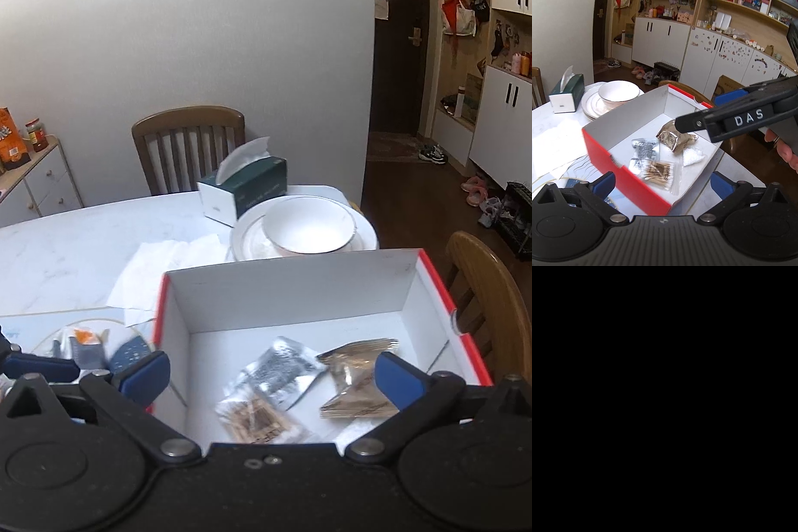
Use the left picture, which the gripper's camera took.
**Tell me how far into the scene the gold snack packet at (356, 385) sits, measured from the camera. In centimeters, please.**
28.4 cm

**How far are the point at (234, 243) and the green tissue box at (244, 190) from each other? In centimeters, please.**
11.8 cm

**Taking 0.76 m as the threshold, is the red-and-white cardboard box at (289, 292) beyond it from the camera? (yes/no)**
no

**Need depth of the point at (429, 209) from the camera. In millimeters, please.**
1877 mm

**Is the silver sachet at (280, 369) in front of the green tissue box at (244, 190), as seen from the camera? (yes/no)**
yes

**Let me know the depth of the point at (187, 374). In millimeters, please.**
347 mm

